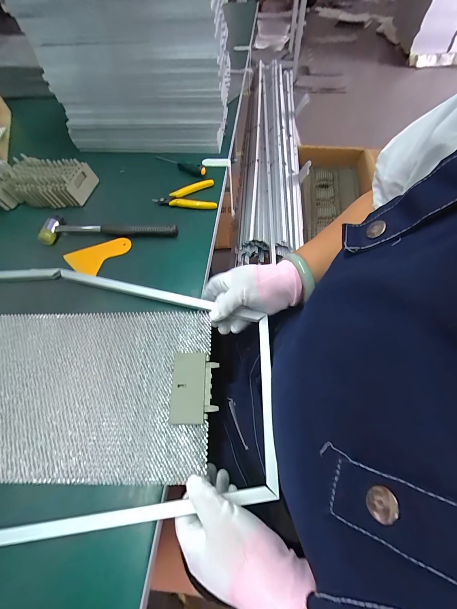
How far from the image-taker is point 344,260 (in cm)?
20.9

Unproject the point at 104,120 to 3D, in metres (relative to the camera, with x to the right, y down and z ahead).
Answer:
(-0.260, -0.388, 0.552)

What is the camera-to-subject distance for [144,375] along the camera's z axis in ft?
1.106

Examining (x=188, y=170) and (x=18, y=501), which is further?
(x=188, y=170)

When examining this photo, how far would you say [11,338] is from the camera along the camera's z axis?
1.199ft

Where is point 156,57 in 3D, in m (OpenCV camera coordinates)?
(-0.125, -0.428, 0.455)

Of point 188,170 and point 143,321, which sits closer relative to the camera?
point 143,321

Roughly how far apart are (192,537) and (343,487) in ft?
0.603

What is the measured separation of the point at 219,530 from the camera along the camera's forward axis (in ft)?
0.738

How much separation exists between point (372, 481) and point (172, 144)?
25.88 inches

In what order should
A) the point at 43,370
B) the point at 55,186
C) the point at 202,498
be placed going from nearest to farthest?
1. the point at 202,498
2. the point at 43,370
3. the point at 55,186

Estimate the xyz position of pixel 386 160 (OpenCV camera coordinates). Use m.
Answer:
(0.156, -0.142, 0.259)

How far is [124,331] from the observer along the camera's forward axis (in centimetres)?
36.3

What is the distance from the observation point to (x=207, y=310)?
0.370 meters

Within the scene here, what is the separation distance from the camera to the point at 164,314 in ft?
1.194

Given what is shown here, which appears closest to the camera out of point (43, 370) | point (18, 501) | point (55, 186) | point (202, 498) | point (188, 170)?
point (202, 498)

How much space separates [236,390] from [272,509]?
160 millimetres

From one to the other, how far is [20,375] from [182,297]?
23.5 cm

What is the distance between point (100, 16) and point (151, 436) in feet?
2.199

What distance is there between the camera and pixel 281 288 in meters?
0.331

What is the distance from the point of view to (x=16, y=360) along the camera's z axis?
14.00 inches

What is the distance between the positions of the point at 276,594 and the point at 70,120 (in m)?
0.801
